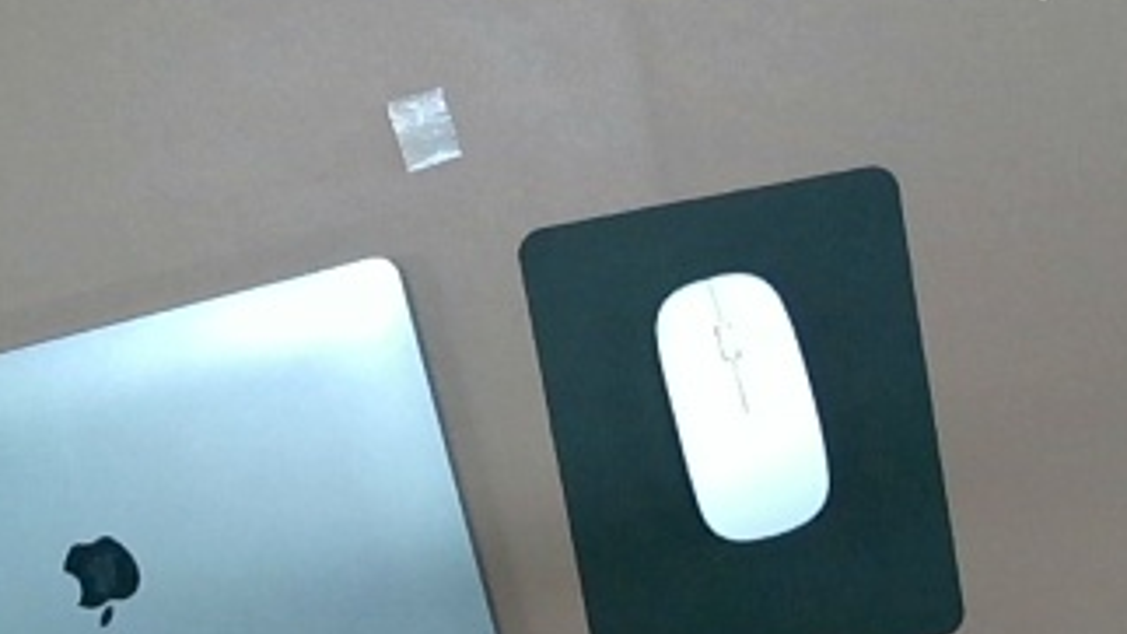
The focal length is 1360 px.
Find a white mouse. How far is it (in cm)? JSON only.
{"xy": [733, 376], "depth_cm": 57.7}
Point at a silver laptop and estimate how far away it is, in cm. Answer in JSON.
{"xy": [127, 572], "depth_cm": 56.9}
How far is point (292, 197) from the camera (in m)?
0.565
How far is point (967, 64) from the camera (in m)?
0.566
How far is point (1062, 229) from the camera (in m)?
0.575
